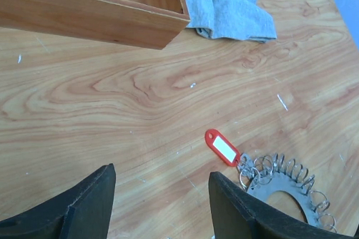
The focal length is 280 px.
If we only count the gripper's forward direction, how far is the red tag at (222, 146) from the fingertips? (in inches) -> Around 4.0 in.
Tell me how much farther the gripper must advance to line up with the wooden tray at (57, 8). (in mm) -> Around 117 mm.
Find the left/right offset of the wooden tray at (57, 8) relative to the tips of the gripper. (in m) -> Left: 0.077 m.
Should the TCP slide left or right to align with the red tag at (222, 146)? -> Right.
